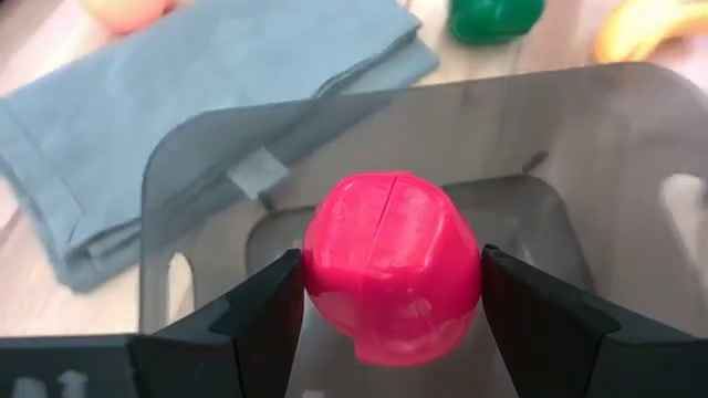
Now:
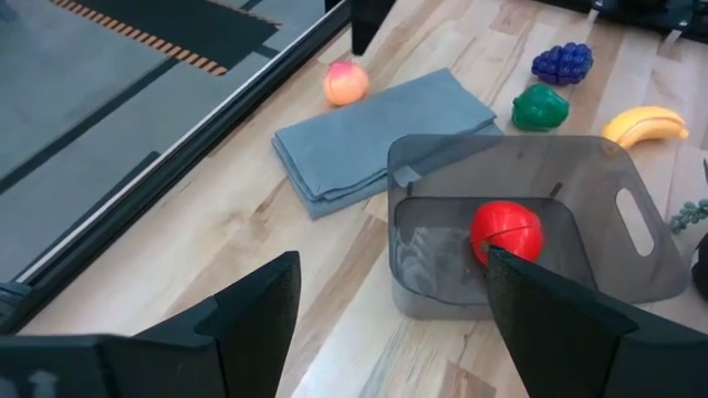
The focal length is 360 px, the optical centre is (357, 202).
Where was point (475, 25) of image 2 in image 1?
out of view
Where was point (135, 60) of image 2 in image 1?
out of view
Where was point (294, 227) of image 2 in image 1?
[43, 315]
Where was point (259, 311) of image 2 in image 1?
on the gripper
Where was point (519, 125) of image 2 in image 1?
[462, 37]
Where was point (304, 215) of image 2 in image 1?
[62, 287]
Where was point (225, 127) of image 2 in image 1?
out of view
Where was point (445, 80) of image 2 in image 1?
out of view
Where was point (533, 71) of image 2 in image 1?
out of view
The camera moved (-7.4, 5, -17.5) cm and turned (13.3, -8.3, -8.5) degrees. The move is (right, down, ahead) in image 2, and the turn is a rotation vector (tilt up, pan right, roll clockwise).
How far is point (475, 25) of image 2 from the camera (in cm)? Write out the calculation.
Same point in image 1: out of view, so can't triangulate
Depth by eye ≈ 53.0 cm
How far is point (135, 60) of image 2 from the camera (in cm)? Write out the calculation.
Same point in image 1: out of view, so can't triangulate
Depth by eye ≈ 193.3 cm
